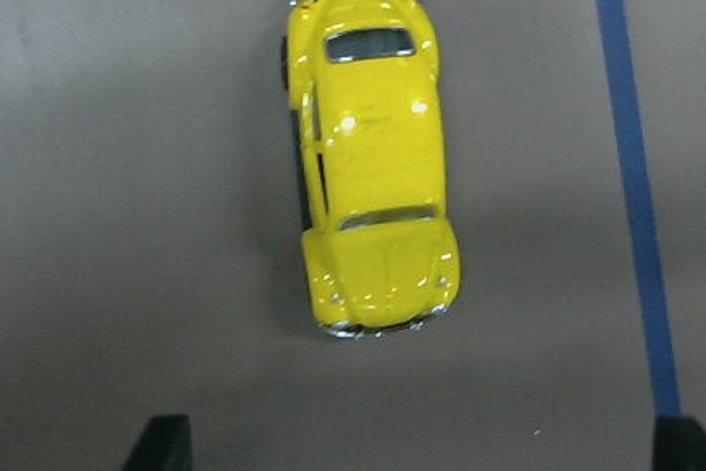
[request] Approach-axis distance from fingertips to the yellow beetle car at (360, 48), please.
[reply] Roughly 6.8 cm
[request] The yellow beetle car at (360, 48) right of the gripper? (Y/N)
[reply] N
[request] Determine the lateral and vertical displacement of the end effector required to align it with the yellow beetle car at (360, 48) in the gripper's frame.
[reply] Left 1.1 cm / up 8.5 cm
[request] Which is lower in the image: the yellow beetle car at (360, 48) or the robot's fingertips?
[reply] The robot's fingertips
